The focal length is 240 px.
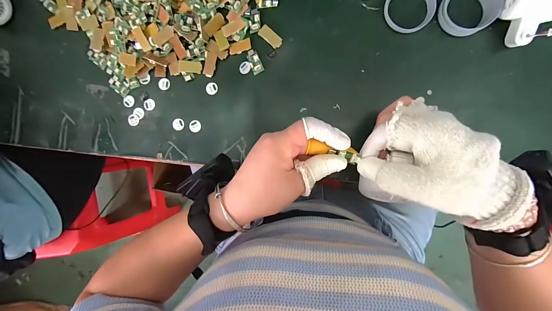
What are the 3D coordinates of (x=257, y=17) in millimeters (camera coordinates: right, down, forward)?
(-25, -186, 326)

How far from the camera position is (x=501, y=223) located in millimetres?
194

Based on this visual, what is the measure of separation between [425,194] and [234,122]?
23.7 cm

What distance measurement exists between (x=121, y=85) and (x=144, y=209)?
1.066m

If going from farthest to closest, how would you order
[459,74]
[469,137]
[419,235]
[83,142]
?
[419,235] > [83,142] > [459,74] > [469,137]

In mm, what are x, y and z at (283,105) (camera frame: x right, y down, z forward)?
(10, -67, 327)

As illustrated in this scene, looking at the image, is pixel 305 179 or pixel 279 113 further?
pixel 279 113

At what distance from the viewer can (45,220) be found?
1.864 ft

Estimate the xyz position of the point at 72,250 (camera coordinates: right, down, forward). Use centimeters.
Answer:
(-58.6, 27.5, 70.1)

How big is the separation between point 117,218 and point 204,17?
1179 millimetres

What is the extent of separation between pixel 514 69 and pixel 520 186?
194 millimetres

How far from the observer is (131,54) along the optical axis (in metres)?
0.342

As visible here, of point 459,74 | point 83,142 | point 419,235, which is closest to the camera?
point 459,74

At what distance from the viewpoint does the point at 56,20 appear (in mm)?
368

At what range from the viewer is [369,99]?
0.319 metres

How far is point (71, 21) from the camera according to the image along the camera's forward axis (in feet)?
1.190

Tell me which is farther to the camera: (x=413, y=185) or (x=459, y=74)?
(x=459, y=74)

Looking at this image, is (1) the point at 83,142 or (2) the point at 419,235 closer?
(1) the point at 83,142

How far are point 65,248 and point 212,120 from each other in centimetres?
68.6

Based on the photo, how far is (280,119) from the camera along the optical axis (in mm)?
329

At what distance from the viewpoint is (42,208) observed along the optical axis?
0.566 m

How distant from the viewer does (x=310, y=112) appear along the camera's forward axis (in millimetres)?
327

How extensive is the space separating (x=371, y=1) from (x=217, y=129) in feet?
0.864
